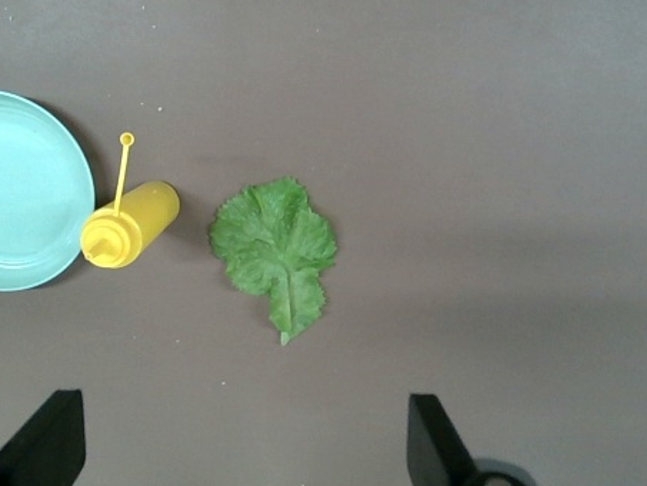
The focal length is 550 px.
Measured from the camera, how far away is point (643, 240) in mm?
575

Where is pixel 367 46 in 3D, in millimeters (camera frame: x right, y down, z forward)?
(42, -186, 515)

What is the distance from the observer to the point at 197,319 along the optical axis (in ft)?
1.904

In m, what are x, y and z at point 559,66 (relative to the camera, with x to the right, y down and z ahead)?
(0.224, -0.168, 0.527)

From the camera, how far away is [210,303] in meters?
0.577

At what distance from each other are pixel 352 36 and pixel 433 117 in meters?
0.110

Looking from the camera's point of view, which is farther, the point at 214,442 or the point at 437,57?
the point at 214,442

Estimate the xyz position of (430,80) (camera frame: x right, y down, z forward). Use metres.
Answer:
(0.102, -0.155, 0.525)

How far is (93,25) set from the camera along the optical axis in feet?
1.634

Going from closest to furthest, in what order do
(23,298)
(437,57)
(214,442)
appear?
(437,57)
(23,298)
(214,442)

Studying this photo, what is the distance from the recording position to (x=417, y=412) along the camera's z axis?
14.2cm

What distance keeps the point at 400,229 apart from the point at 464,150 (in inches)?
3.90

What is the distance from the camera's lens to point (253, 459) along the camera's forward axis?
2.050 ft

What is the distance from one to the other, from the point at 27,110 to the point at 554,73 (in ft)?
1.657

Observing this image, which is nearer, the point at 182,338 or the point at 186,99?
the point at 186,99

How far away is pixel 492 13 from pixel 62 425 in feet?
1.668

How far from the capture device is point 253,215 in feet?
1.785

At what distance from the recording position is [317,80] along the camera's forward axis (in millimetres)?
521

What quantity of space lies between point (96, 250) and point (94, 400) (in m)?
0.273

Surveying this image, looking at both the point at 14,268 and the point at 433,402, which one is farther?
the point at 14,268

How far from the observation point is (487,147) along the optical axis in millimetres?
544

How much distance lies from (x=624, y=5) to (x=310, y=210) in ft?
1.152

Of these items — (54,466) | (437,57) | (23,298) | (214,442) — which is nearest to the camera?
(54,466)
